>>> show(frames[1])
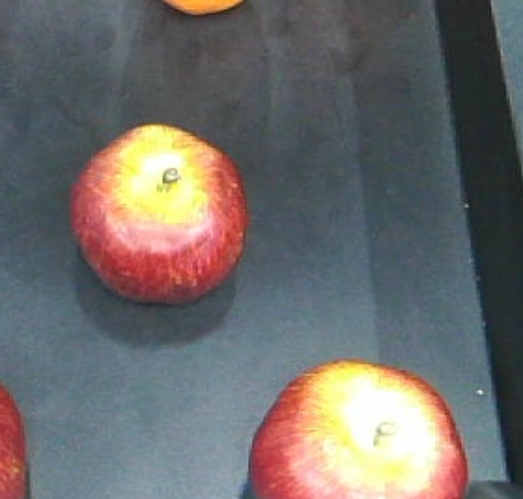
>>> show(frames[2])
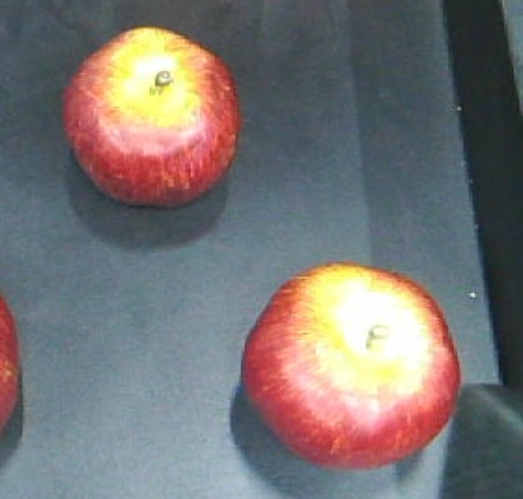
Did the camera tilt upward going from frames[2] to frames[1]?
Yes
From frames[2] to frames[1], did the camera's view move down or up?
Up
